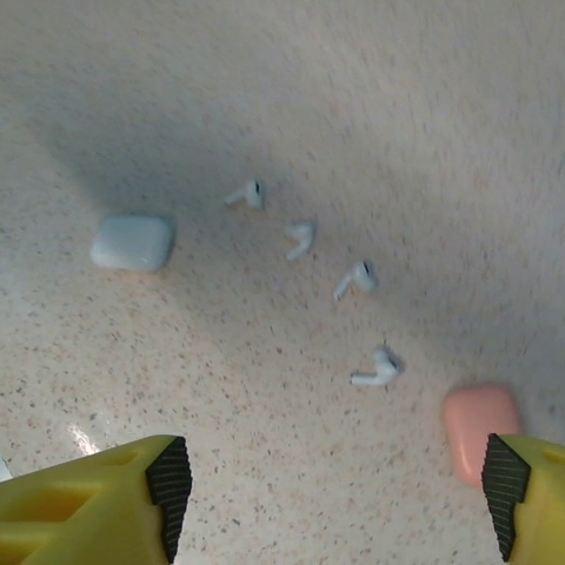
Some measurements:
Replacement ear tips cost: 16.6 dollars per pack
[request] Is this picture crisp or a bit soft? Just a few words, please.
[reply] A bit soft and blurry
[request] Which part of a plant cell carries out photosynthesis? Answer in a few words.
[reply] The chloroplast
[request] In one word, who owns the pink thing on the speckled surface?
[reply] Unknown
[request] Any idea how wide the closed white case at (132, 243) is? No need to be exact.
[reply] ~6 cm
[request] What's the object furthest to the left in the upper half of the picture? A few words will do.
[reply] A white earbud case
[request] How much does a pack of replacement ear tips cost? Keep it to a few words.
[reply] 16.6 dollars per pack
